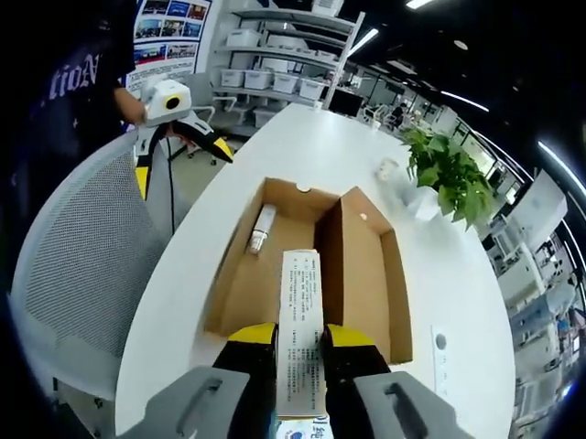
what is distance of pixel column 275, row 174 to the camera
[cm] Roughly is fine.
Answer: 52
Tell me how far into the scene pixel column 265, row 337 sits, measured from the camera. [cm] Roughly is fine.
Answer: 9
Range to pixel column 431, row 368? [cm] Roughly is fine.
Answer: 26
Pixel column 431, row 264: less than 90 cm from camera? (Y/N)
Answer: Y
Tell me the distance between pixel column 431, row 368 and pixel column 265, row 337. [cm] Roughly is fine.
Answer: 40
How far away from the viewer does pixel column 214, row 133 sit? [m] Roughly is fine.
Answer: 0.27
